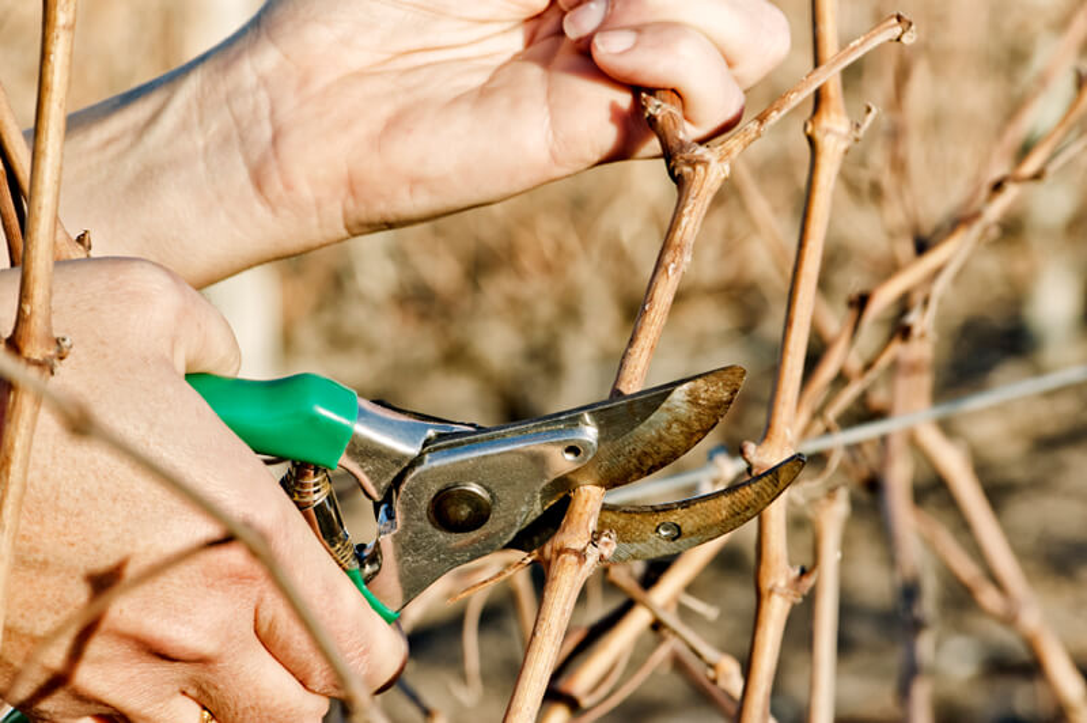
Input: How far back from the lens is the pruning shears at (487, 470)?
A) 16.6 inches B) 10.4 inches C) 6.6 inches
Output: A)
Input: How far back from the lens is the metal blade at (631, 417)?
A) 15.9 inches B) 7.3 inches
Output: A)
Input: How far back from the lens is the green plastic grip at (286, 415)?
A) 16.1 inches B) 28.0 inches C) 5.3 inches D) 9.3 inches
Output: A)
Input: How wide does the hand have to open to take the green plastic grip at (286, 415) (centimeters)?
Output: 2.1 centimeters.
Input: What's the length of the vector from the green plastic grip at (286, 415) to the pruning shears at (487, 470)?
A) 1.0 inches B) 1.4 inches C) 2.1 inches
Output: C)
